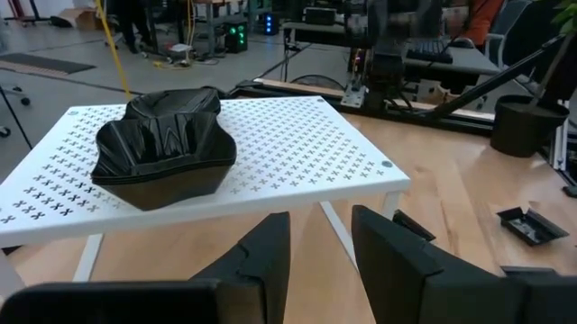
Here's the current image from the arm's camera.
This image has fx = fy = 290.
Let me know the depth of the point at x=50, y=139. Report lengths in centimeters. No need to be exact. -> 27
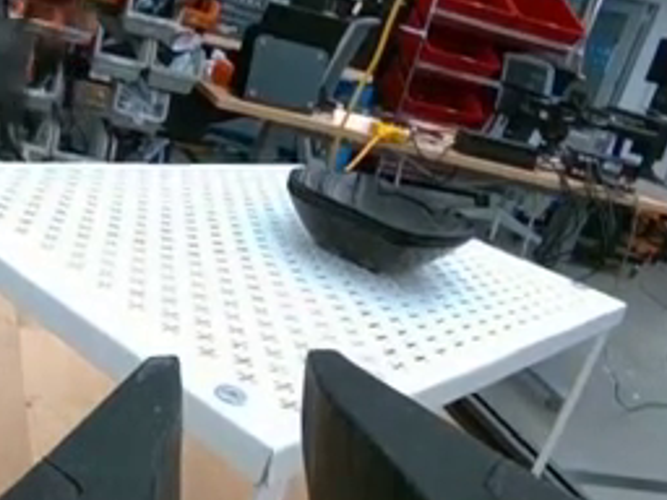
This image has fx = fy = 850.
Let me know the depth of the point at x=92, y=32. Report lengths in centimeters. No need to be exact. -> 237
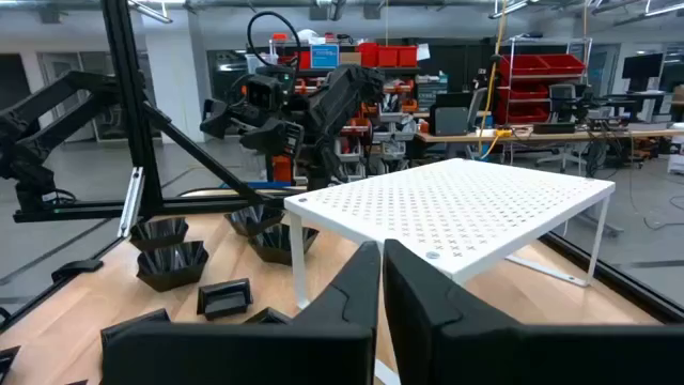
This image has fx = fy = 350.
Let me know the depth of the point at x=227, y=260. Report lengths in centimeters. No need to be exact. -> 54
